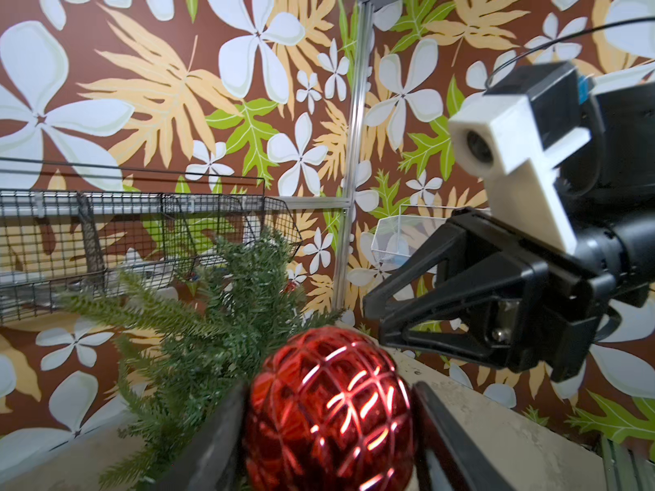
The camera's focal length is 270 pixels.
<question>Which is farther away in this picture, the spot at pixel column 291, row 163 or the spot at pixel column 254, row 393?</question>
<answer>spot at pixel column 291, row 163</answer>
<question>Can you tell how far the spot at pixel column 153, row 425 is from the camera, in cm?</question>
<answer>26.0</answer>
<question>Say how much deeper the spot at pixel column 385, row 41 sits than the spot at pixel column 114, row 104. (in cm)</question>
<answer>36.8</answer>
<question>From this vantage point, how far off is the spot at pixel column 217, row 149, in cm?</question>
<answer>58.4</answer>
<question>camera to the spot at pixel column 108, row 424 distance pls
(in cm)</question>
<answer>52.7</answer>
